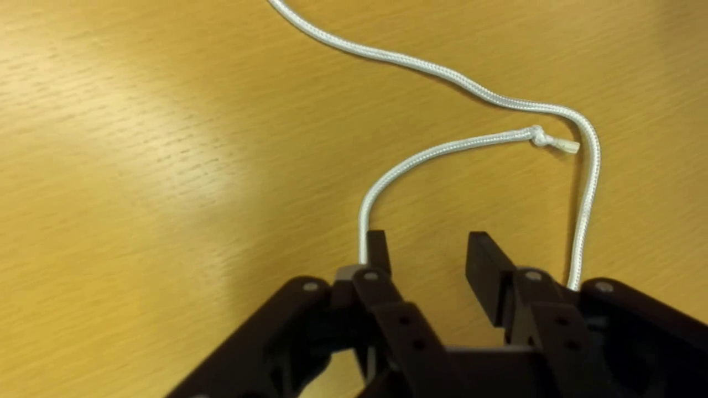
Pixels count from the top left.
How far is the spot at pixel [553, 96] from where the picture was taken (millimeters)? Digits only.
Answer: 260
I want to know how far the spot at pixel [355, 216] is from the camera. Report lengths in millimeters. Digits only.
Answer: 225
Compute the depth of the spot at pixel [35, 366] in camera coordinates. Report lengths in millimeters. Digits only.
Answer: 187
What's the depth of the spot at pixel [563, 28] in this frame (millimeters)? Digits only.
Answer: 264
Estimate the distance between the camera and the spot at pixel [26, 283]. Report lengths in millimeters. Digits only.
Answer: 187
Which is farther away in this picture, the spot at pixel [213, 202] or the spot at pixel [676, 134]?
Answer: spot at pixel [676, 134]
